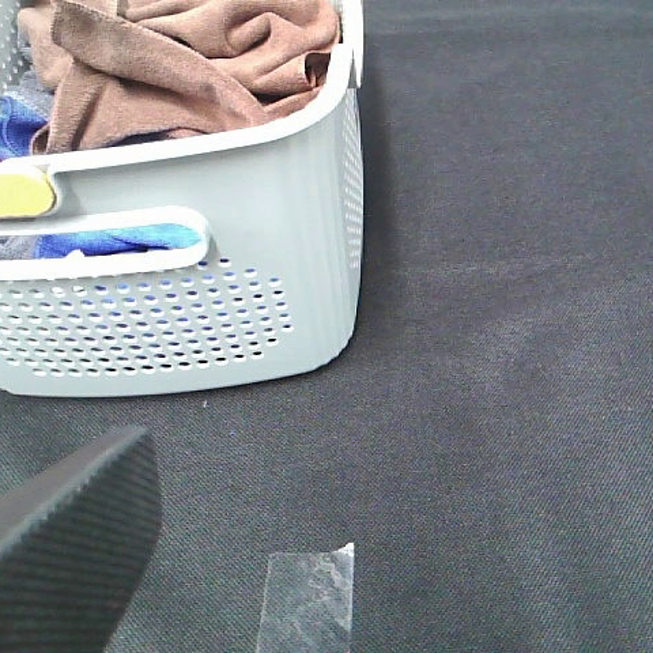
Input: does the gripper's pointing line pass within 50 mm of the perforated basket near [286, 231]
Return JSON.
Output: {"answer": false}
Input: Where's the plush towel near [195, 63] relative to the claw, left or right? Return JSON.
Output: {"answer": "left"}
Input: Give the along-axis distance from the fingertip plane to the perforated basket near [286, 231]. Use mm. Return JSON.
Output: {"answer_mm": 212}
